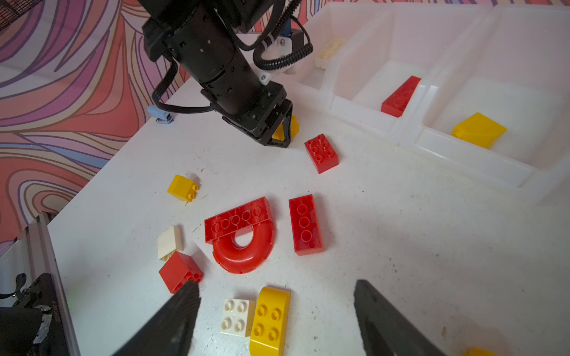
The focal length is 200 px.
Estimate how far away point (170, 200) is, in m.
0.376
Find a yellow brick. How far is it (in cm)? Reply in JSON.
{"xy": [272, 312], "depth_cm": 21.1}
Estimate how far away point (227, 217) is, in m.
0.293
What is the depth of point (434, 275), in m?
0.198
